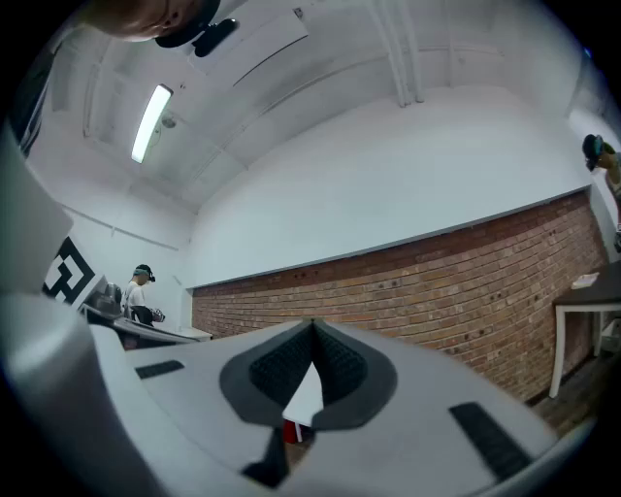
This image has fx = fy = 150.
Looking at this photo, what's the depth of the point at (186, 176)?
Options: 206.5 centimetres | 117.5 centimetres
206.5 centimetres

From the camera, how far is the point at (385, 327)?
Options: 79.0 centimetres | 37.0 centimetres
79.0 centimetres

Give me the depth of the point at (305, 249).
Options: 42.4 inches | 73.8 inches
42.4 inches

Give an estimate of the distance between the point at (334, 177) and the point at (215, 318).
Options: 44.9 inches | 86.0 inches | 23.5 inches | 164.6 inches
86.0 inches

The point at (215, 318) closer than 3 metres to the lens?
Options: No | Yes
Yes

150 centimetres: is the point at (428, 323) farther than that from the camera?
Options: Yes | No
No

